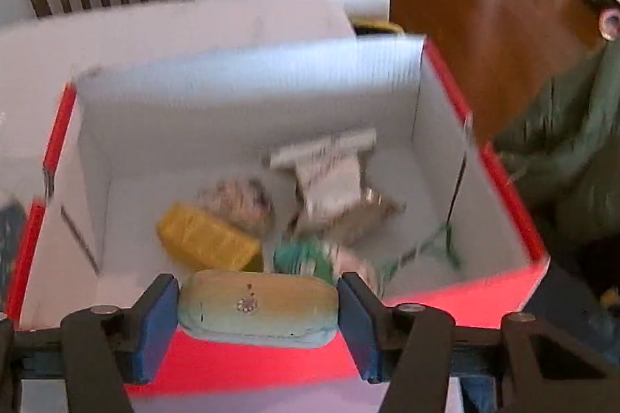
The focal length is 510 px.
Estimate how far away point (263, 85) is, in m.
0.386
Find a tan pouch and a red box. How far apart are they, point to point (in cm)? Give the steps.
Tan pouch: at (259, 308), depth: about 13.5 cm
Red box: at (476, 302), depth: about 23.1 cm
Difference across the image: about 11.3 cm
Depth difference = 23.1 - 13.5 = 9.6 cm
Distance = sqrt(difference across the image^2 + depth difference^2) = sqrt(11.3^2 + 9.6^2) = 14.8 cm
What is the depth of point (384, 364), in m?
0.091
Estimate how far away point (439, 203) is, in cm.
37.6
